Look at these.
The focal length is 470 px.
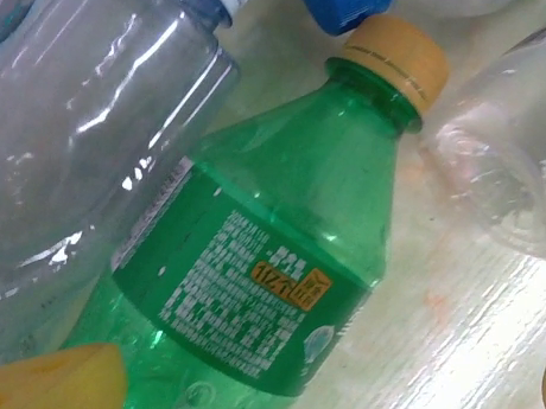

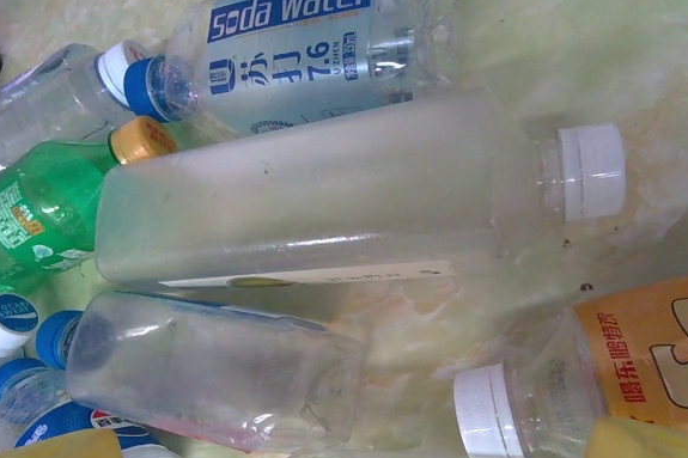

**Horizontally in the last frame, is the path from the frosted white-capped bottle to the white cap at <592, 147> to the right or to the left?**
Right

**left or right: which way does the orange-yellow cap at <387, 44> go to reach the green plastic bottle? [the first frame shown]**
Left

